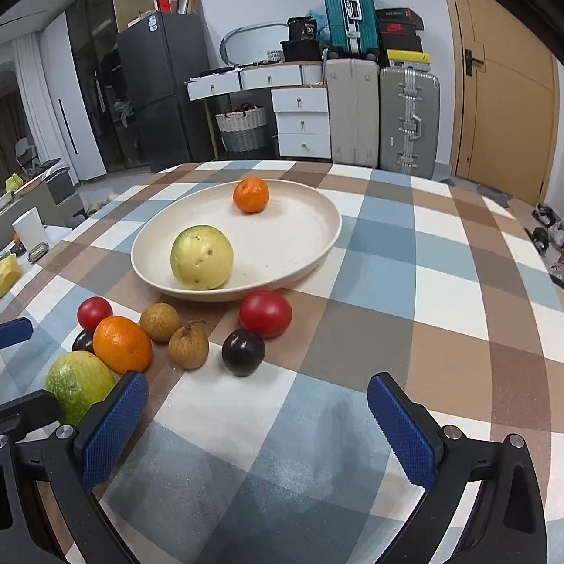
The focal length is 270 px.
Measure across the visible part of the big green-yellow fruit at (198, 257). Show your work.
Real span: about 4.8 cm
Edges: (170, 257), (232, 257)
Span in the image = 232 - 170 = 62 px
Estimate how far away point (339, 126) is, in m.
1.38
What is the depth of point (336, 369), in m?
0.16
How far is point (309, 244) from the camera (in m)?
0.24
